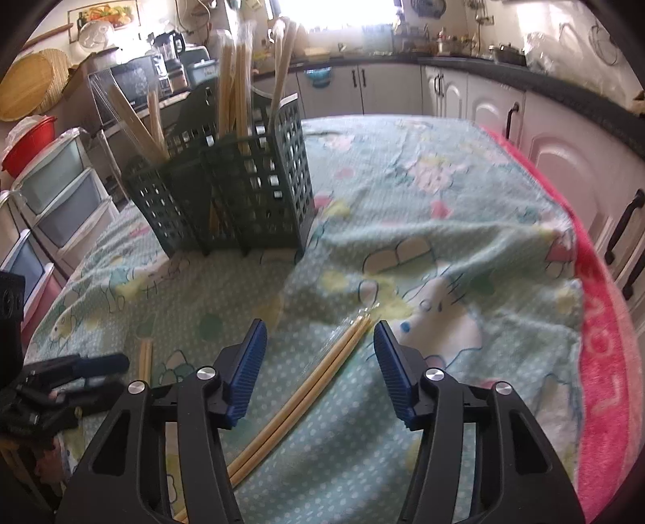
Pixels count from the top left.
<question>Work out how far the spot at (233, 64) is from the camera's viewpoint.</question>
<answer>Maybe 14.9cm.</answer>
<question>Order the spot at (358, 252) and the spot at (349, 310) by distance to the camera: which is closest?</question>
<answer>It's the spot at (349, 310).</answer>
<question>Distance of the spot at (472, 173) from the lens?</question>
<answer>27.1cm from the camera.</answer>
